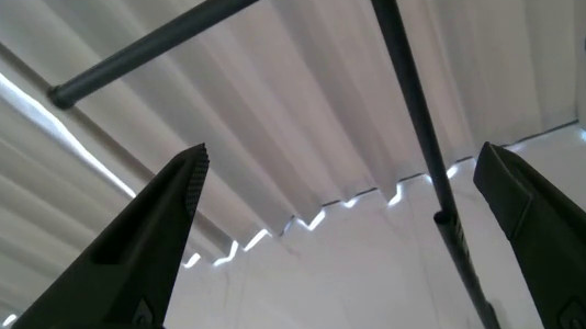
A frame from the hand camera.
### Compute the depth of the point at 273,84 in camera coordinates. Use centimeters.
113.0 cm

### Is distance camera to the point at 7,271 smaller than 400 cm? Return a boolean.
true

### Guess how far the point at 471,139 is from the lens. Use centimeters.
130.4 cm

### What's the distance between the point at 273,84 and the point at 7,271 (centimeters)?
166.7 cm

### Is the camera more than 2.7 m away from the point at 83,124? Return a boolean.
false

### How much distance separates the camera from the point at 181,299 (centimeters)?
164.1 cm

